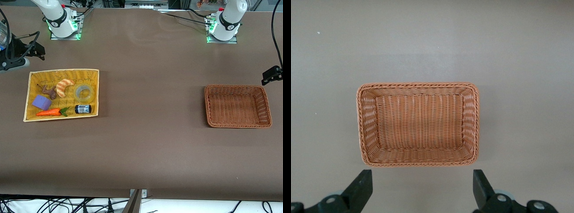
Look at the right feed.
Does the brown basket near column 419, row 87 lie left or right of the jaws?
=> Left, I think.
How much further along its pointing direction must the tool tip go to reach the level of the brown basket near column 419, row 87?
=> Roughly 31.9 cm ahead of the tips.
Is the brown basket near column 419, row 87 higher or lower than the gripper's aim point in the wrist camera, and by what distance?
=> About 9.2 cm up.
